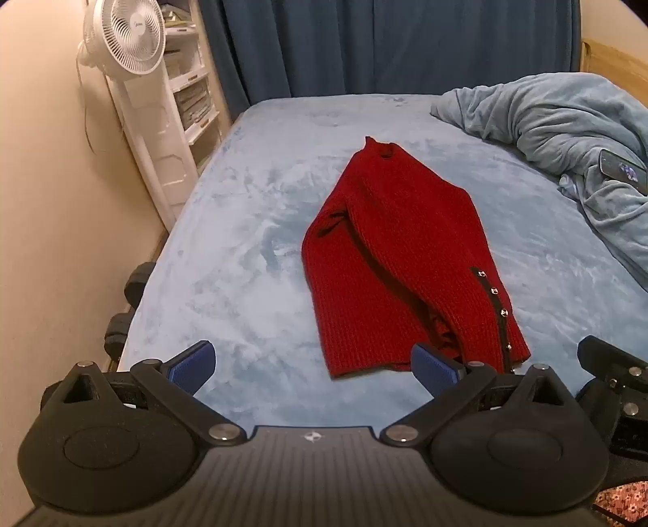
<question>Quick one: depth of pixel (454, 27) (cm)?</question>
<answer>97.1 cm.</answer>
<question>is pixel (214, 179) closer than 150 cm to the camera</question>
<answer>Yes.</answer>
<question>Find the depth of pixel (448, 135). Measure in cm.</question>
<answer>88.6 cm.</answer>
<question>Which object, pixel (433, 185) or pixel (375, 385), has more distance to the camera?</question>
<answer>Pixel (433, 185).</answer>
<question>I want the one farther from the camera, pixel (406, 339) or pixel (391, 150).</question>
<answer>Pixel (391, 150).</answer>
